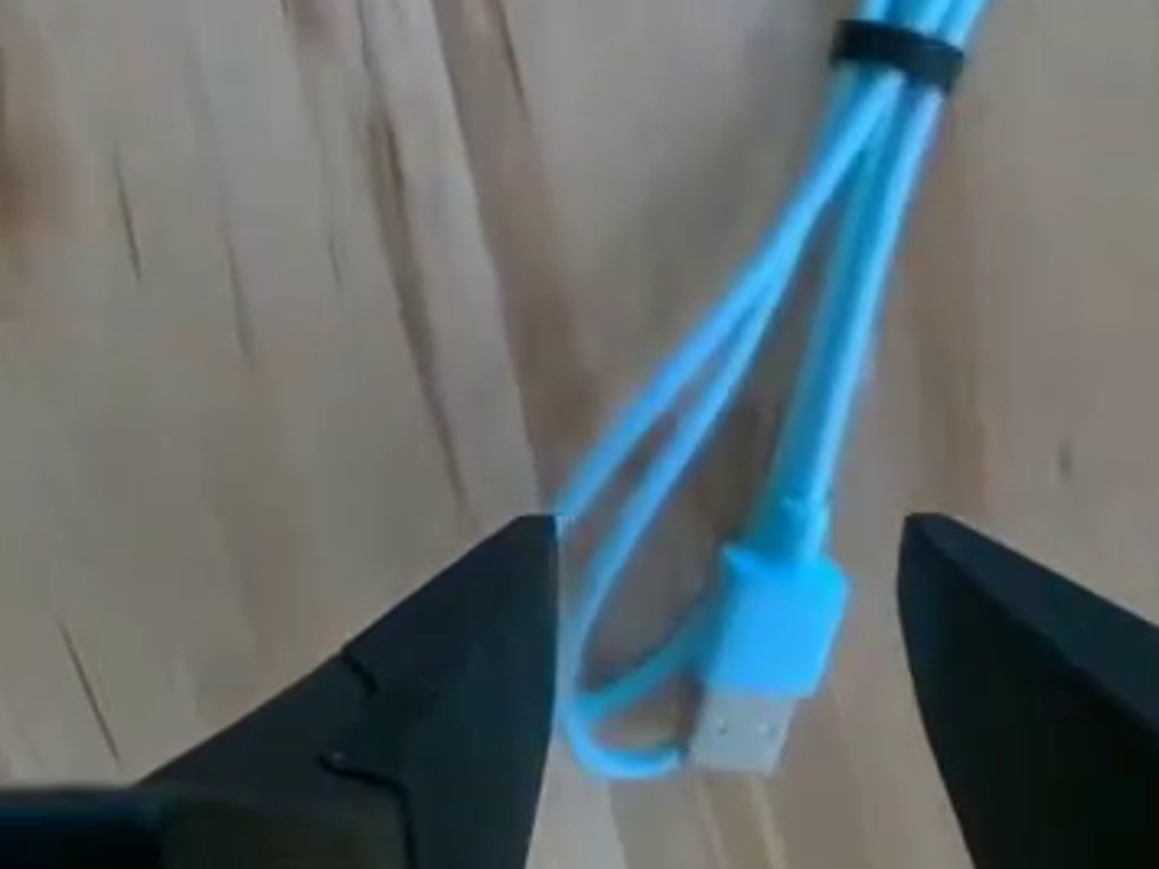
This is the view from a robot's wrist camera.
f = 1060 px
Tell me the width of the plug in the real world. Answer: 0.014 metres.
